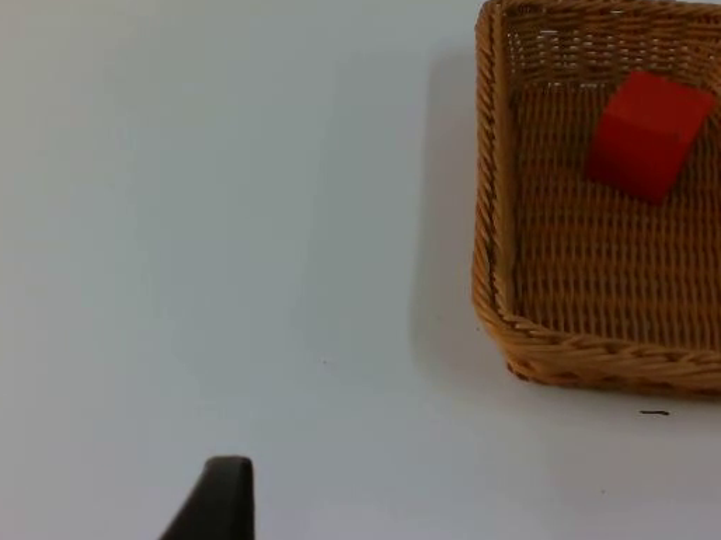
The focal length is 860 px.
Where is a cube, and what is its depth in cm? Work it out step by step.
Pixel: (650, 136)
Opposite edges: (624, 192), (671, 80)
Apparent size = sqrt((671 - 624)^2 + (192 - 80)^2) = 121 px
True size ≈ 6.7 cm
Depth = focal length * true size / apparent size = 860 * 6.7 / 121 = 47.6 cm
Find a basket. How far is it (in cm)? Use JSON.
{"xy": [483, 248], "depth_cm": 42.5}
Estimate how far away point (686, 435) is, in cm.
43.0
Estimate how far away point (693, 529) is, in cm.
39.9
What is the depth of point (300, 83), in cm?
61.3
